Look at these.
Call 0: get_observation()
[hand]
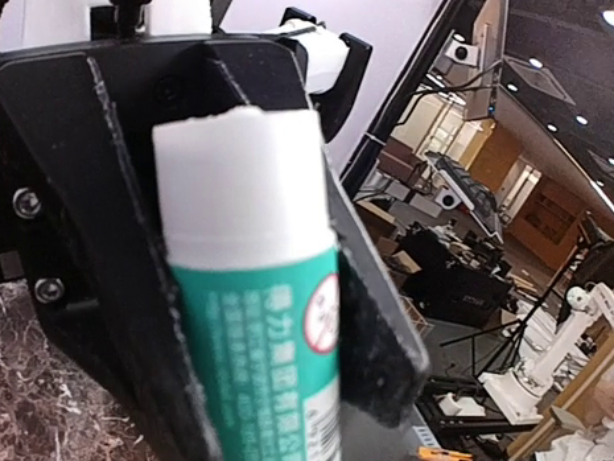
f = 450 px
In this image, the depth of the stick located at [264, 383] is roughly 0.05 m.
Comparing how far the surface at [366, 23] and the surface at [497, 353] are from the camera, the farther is the surface at [497, 353].
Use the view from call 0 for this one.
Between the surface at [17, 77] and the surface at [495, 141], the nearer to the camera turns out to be the surface at [17, 77].
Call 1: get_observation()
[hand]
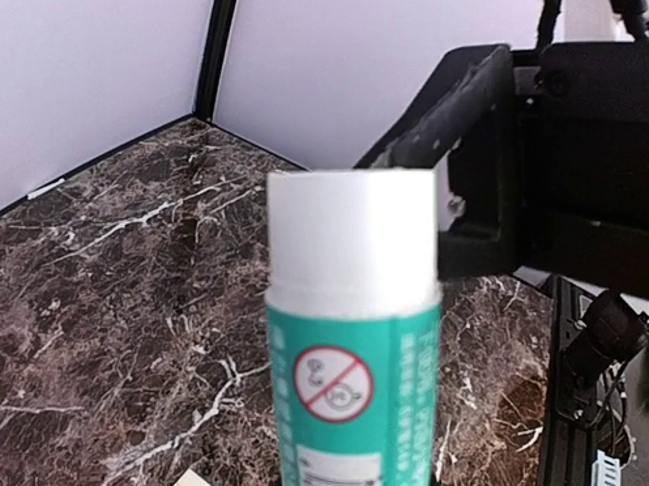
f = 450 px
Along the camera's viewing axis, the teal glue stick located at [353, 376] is 0.05 m out.
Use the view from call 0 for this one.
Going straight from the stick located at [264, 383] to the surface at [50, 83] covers 0.06 m.
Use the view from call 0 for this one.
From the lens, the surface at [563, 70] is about 3.36 m away.
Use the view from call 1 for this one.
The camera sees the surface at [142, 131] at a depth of 0.72 m.
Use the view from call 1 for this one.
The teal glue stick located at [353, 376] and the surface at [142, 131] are 0.77 m apart.
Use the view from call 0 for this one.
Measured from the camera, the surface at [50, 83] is 0.07 m away.
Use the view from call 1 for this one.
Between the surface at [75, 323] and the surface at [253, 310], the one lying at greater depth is the surface at [253, 310].
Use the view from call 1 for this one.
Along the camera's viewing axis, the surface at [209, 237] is 0.56 m out.
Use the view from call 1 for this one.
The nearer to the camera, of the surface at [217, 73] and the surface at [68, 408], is the surface at [68, 408].
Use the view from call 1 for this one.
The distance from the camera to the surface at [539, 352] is 0.55 m.
